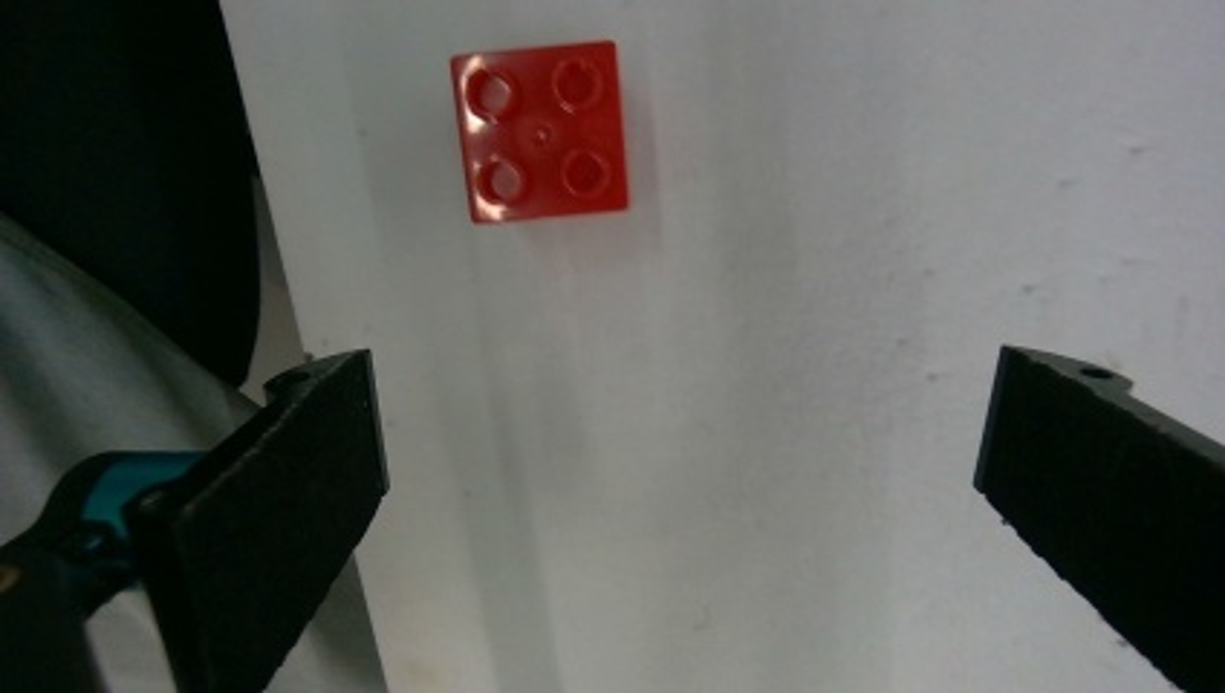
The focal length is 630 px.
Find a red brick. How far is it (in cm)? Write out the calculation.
Location: (541, 131)
Edge pixels: (533, 49), (549, 219)
Apparent size = √((549 − 533)² + (219 − 49)²) = 171 px
True size ≈ 3.1 cm
Distance = focal length × true size ÷ apparent size = 630 × 3.1 ÷ 171 = 11.4 cm
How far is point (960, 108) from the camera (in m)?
0.157
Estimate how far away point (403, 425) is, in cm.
17.4
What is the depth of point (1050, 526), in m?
0.082
